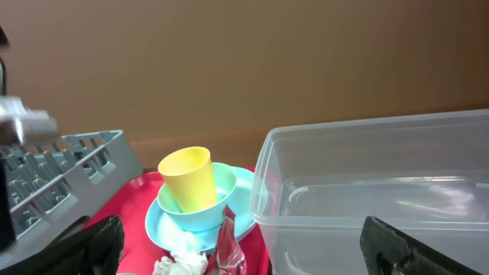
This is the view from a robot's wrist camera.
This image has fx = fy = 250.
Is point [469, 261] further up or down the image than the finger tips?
down
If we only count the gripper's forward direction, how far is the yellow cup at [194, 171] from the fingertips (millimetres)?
200
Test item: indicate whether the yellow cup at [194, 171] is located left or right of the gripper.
left
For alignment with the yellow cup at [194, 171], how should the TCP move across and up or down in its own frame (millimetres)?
left: 63, then down: 102
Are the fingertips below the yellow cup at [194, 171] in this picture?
yes
